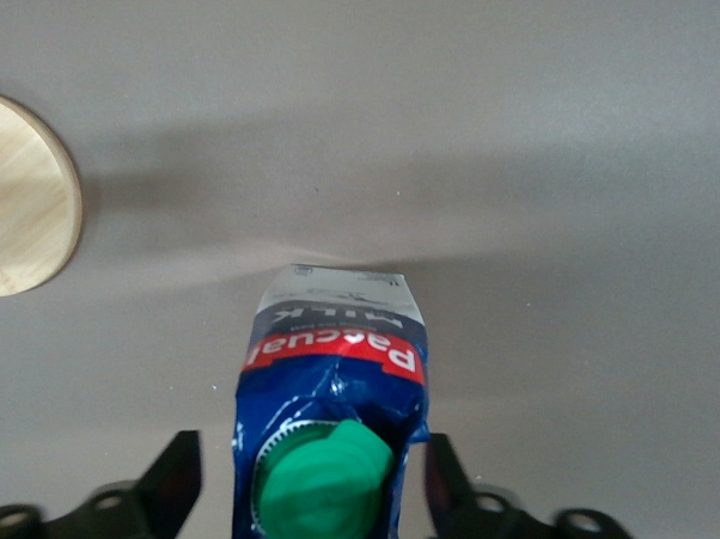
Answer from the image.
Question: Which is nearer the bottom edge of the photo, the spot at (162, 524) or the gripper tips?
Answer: the spot at (162, 524)

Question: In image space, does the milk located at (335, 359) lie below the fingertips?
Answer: no

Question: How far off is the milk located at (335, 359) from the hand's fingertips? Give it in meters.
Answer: 0.061 metres

